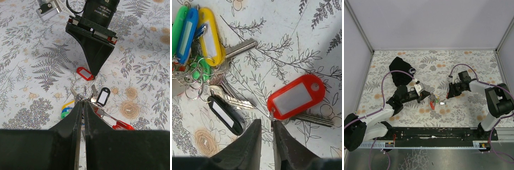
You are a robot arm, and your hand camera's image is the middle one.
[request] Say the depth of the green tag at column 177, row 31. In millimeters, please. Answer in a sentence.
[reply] The distance between the lens and the green tag at column 177, row 31 is 164 mm.
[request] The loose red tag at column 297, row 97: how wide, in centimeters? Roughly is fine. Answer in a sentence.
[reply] The true width of the loose red tag at column 297, row 97 is 2 cm.
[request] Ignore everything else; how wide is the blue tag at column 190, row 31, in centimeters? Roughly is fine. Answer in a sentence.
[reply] The width across the blue tag at column 190, row 31 works out to 1 cm.
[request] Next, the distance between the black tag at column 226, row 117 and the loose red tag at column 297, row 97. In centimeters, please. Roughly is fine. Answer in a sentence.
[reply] In the real scene, the black tag at column 226, row 117 and the loose red tag at column 297, row 97 are separated by 8 cm, point to point.
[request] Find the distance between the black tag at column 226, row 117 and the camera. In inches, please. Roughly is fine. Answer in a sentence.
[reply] The z-distance from the camera to the black tag at column 226, row 117 is 7 in.
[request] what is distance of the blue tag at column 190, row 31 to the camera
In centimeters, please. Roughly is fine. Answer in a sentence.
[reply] The estimated depth of the blue tag at column 190, row 31 from the camera is 16 cm.
